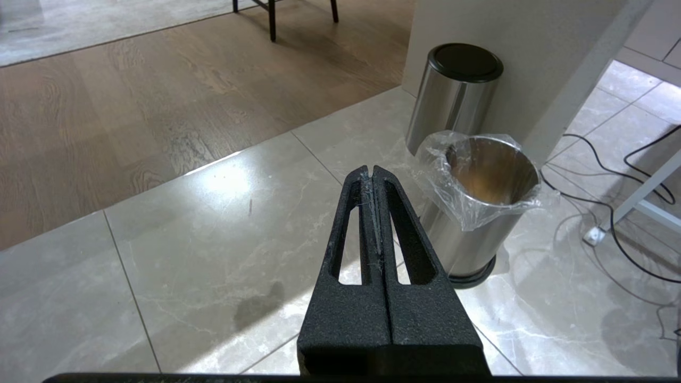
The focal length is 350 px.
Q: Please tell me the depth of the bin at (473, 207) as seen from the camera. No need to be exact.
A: 24 in
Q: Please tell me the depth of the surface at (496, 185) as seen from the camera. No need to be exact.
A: 31 in
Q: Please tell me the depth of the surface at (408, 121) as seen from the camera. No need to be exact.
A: 50 in
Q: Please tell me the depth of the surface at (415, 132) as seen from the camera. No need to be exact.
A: 44 in
